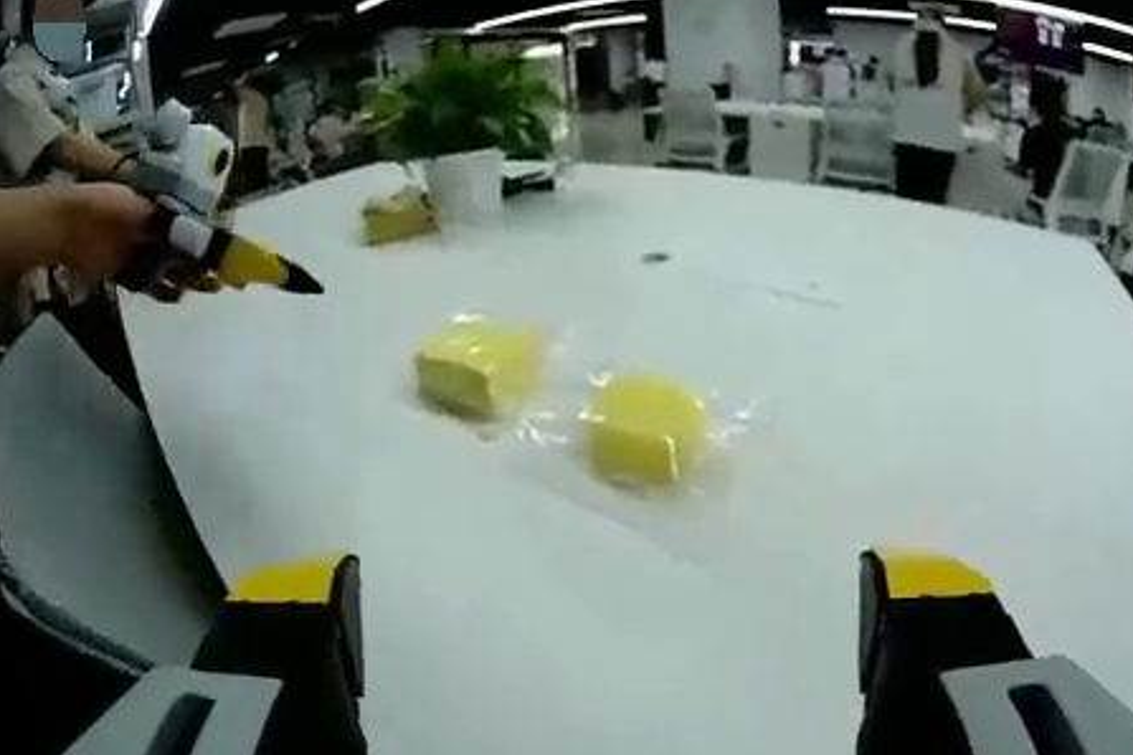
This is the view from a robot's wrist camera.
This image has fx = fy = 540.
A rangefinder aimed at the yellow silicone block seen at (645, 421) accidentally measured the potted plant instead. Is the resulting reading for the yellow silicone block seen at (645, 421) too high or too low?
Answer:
Too high
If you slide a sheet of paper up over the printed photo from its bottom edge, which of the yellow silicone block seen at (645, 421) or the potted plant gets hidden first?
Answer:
The yellow silicone block
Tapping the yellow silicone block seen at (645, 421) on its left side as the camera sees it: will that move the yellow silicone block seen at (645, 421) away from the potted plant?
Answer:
Yes
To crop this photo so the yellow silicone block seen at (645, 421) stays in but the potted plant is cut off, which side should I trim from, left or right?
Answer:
Left
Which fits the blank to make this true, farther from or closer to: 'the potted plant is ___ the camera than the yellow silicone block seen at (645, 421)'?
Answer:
Farther from
